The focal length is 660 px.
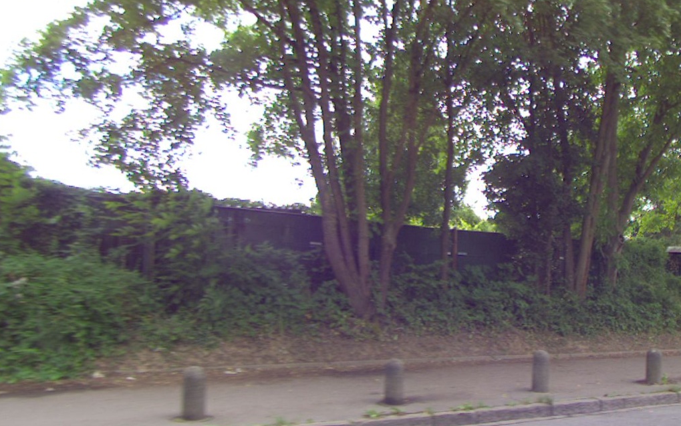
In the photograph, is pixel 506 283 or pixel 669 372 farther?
pixel 506 283

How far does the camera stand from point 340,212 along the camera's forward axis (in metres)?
12.8

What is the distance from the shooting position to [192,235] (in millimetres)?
11065

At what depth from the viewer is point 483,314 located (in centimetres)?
1391

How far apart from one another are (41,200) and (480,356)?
26.7ft

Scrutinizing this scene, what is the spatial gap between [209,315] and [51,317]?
8.07ft

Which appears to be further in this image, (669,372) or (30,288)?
(669,372)

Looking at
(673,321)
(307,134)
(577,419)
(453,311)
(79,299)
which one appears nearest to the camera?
(577,419)

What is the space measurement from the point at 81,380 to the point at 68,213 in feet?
12.4

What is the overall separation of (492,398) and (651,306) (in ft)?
33.9

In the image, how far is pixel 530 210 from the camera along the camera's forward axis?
51.3 feet

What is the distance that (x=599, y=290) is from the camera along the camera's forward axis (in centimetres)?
1621

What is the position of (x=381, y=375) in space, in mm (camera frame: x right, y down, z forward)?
(624, 2386, 9891)

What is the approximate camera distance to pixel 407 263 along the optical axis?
13815 mm

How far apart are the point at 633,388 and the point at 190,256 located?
749 centimetres

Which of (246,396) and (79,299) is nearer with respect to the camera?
(246,396)

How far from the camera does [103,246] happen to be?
12041 mm

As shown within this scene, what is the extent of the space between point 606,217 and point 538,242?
7.06 feet

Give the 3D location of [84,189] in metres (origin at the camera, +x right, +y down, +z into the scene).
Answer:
(-4.31, -0.34, 11.86)

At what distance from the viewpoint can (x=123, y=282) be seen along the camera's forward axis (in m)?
10.8

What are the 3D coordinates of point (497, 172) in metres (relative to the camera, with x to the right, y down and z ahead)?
(3.76, -0.92, 15.58)

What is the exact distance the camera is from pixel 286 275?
503 inches

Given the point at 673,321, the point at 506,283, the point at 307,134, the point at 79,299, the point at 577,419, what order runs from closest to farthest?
the point at 577,419 → the point at 79,299 → the point at 307,134 → the point at 506,283 → the point at 673,321
